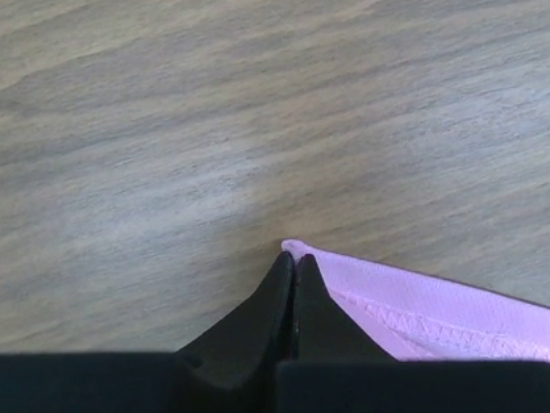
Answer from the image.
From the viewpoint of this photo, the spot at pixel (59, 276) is 16.0 cm away.
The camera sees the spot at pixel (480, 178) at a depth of 15.1 cm.
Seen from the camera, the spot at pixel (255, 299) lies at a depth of 10.7 cm.
